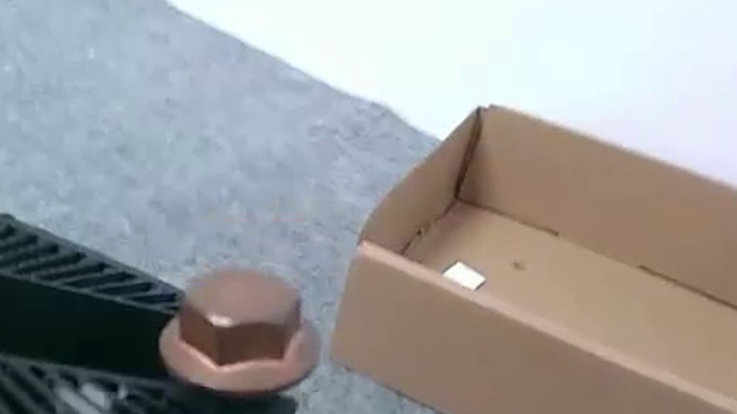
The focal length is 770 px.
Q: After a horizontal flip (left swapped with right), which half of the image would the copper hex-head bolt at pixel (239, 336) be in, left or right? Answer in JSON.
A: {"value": "right"}
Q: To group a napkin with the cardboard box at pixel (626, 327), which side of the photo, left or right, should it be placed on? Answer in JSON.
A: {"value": "right"}
